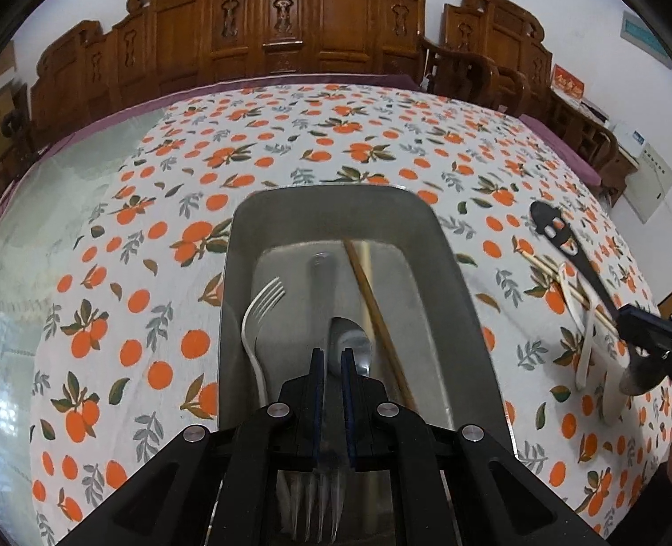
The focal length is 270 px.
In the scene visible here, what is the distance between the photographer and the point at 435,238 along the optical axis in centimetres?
16.2

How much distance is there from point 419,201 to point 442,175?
152 millimetres

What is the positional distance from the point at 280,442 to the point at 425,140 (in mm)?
388

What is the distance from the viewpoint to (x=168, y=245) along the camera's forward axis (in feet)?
0.664

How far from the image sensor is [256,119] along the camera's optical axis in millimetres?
349

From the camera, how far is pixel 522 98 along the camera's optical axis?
540 mm

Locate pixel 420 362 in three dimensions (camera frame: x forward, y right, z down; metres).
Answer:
(0.159, 0.053, 0.056)

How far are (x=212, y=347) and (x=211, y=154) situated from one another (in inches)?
9.55

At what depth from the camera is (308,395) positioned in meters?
0.086

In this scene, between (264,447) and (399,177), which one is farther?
(399,177)

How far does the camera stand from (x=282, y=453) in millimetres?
61

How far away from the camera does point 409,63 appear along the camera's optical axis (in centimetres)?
90.3

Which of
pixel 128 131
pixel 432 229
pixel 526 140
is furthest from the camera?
pixel 526 140

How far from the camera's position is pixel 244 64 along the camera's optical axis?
0.833 metres

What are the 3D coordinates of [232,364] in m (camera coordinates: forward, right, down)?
(0.120, -0.050, 0.044)

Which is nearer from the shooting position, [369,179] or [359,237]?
[359,237]

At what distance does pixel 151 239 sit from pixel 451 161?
13.89 inches

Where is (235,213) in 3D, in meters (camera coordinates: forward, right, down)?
(0.149, -0.058, -0.035)

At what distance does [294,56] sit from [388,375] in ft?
3.916

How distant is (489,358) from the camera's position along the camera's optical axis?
112mm

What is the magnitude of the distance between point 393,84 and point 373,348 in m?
1.057

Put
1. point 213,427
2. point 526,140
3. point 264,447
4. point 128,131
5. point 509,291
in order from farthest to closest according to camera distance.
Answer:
point 526,140 → point 128,131 → point 509,291 → point 213,427 → point 264,447

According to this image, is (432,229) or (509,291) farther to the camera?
(509,291)
